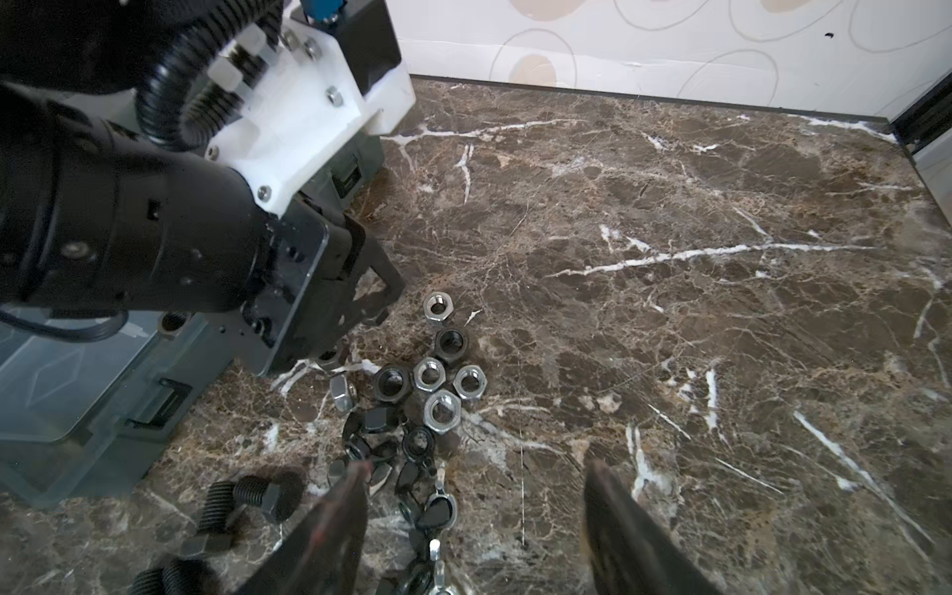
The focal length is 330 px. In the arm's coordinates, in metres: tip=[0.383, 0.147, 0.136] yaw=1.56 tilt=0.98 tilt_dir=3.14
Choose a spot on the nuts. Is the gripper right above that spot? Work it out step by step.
Nuts: at (437, 382)
Going straight down, the gripper lands at: (477, 492)
Offset right in the image ~ -0.028 m
Offset up in the image ~ 0.060 m
Image right, in the arm's axes = (cos(yaw), sin(yaw)) = (cos(1.56), sin(1.56)) = (0.011, 1.000)
Image up, in the arm's axes = (-sin(yaw), cos(yaw)) = (-1.000, 0.011)
Move = offset right * image right + offset up * image up = -0.028 * (0.011, 1.000) + 0.060 * (-1.000, 0.011) = (-0.060, -0.027) m
Target = tip + move = (0.383, 0.147) + (-0.060, -0.027) = (0.323, 0.120) m
Length of the move = sqrt((-0.060)**2 + (-0.027)**2) = 0.066 m
Lined up (within 0.02 m)? 0.066 >= 0.02, so no
